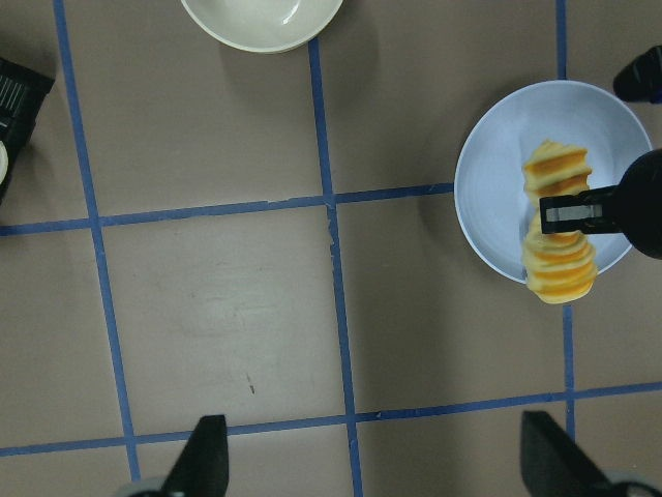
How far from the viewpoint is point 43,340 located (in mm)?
503

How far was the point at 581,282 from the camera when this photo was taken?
0.40 m

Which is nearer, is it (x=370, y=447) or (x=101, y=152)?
(x=101, y=152)

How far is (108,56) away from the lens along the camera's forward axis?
46.5 cm

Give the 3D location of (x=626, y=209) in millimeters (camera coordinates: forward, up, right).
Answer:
(309, 26, 189)

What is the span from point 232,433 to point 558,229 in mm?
389

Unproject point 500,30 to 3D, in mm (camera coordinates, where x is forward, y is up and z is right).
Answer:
(471, 216, 163)

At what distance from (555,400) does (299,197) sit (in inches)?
14.04

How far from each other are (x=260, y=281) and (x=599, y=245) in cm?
34.9

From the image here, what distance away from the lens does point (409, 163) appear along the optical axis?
487 millimetres

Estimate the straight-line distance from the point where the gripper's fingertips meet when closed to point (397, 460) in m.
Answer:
0.41

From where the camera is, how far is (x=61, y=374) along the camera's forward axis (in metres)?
0.51

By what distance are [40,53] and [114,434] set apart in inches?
15.64

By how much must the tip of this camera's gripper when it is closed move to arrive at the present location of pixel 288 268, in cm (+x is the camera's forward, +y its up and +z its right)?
(33.9, 3.9, -6.0)

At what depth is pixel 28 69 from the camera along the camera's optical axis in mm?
453

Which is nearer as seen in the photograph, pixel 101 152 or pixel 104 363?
pixel 101 152

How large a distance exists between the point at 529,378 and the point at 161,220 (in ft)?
1.39

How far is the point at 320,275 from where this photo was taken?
501mm

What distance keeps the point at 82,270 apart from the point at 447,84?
0.42 m

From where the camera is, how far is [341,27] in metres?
0.47

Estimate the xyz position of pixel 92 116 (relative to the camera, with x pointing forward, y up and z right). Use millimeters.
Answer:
(472, 132, -238)

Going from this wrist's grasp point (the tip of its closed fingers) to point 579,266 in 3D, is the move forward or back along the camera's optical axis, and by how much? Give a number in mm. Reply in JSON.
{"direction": "forward", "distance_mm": 238}

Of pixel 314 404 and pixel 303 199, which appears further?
pixel 314 404

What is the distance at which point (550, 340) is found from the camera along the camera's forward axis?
517 mm

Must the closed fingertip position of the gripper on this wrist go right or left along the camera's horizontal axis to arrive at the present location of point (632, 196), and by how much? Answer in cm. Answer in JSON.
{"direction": "right", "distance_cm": 17.7}
